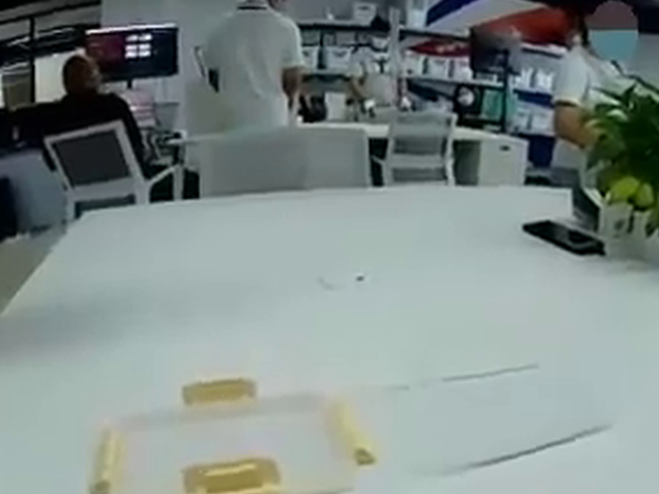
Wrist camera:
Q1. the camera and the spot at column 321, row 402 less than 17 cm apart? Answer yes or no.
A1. no

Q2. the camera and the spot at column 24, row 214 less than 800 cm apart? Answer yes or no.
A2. yes

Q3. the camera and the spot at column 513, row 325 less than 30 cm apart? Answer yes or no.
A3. no

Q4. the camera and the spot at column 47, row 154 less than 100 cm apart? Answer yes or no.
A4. no

